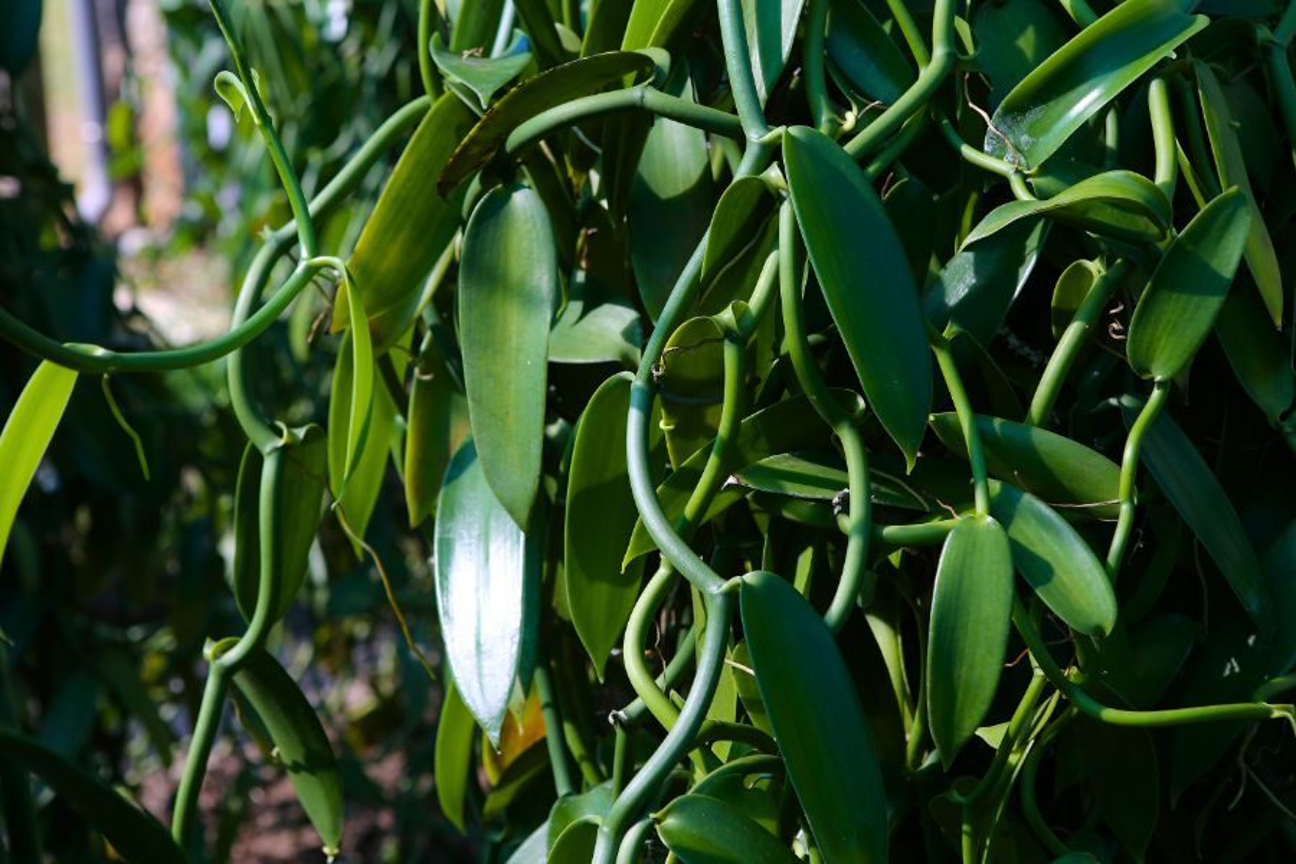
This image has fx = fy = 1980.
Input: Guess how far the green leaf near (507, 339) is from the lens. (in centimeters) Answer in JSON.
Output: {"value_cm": 87.1}
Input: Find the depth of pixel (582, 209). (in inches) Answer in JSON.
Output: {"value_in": 38.0}
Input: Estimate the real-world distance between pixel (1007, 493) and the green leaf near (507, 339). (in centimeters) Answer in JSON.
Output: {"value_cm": 22.7}
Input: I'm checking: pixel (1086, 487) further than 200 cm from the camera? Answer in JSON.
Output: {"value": false}
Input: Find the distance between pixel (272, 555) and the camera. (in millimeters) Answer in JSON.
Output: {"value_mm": 960}
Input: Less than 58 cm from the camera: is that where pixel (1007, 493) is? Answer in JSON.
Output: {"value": false}
